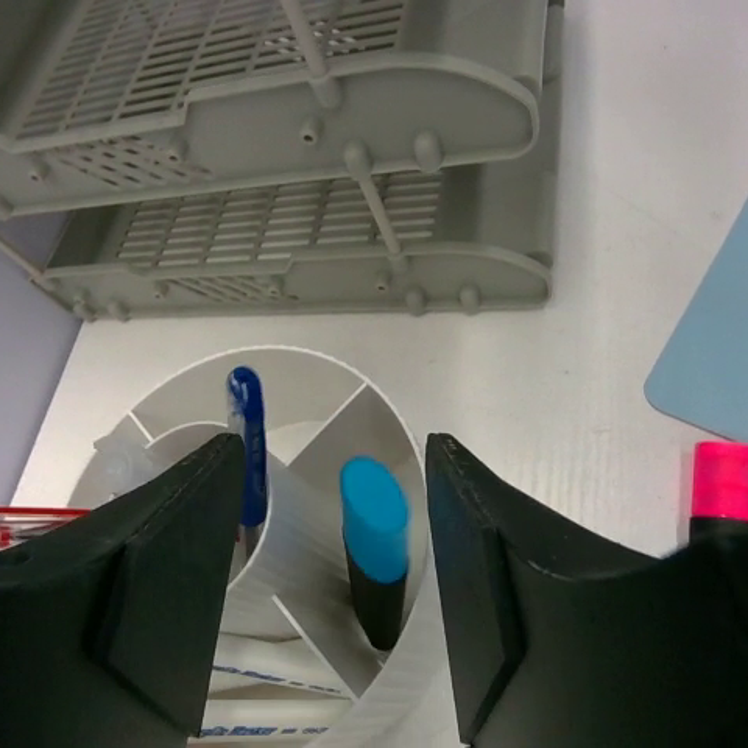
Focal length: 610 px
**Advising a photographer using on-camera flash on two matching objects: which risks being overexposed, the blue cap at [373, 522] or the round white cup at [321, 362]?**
the blue cap

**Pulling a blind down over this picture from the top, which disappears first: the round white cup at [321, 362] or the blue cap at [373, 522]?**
the round white cup

